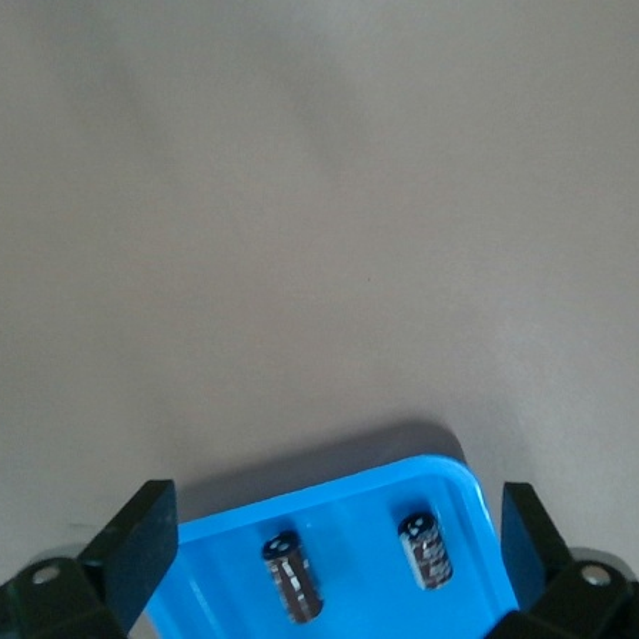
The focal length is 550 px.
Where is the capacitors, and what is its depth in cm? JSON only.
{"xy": [290, 578], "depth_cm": 40.1}
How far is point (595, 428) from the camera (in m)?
0.399
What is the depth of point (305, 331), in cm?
38.1
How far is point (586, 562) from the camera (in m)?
0.108
